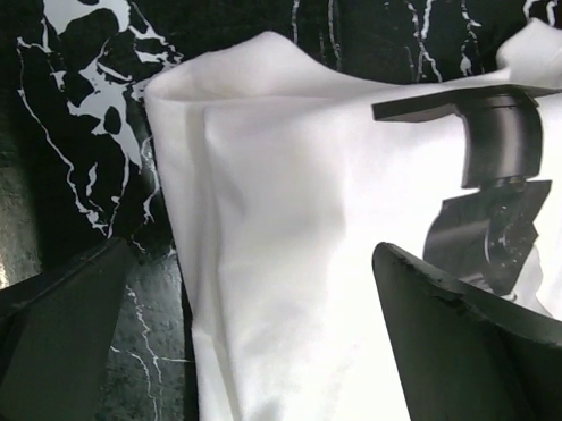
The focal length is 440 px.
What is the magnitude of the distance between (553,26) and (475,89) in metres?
0.08

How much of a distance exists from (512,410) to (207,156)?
0.353 feet

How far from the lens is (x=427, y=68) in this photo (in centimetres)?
20.4

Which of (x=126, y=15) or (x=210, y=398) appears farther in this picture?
(x=210, y=398)

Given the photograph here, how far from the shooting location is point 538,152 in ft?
0.62

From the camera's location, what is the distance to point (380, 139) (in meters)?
0.16

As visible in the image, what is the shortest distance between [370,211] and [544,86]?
4.60 inches

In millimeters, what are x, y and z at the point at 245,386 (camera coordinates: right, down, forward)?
(-13, 66, 168)

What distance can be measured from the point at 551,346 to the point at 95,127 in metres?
0.15

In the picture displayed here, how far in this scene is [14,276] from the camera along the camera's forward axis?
0.511 ft

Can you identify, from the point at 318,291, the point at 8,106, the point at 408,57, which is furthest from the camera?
the point at 408,57

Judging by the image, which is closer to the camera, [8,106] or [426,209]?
[8,106]

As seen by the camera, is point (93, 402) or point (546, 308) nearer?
point (93, 402)

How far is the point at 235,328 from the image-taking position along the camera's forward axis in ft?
0.53

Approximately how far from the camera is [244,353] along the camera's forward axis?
16.4 cm

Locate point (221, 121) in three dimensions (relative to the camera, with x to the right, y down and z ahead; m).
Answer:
(-0.019, -0.029, 0.143)

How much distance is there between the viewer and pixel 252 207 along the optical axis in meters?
0.15

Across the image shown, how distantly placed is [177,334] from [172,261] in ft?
0.11

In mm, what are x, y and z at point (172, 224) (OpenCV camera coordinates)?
(-41, 5, 163)

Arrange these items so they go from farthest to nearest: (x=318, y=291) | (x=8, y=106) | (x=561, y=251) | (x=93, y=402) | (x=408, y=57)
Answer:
(x=561, y=251), (x=408, y=57), (x=318, y=291), (x=8, y=106), (x=93, y=402)

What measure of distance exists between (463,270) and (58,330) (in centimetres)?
16.5

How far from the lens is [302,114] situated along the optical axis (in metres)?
0.15

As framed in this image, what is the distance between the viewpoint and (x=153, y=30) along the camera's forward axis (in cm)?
15.4
